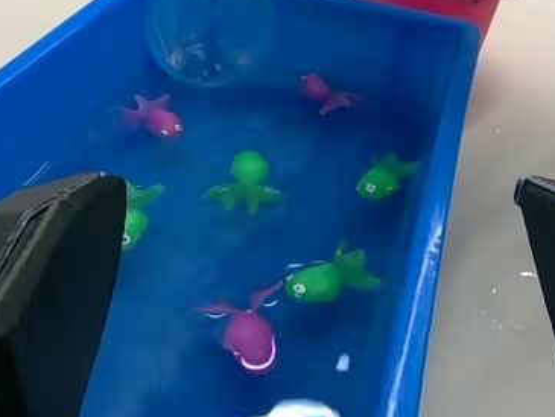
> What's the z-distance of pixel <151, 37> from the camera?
Around 34.3 cm.
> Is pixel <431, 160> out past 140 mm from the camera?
yes
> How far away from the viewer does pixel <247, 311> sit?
Maybe 25.1 cm.
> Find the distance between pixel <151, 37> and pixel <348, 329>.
roughly 20.4 cm
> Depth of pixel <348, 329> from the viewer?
It's roughly 24.8 cm from the lens.
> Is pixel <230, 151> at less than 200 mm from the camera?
no
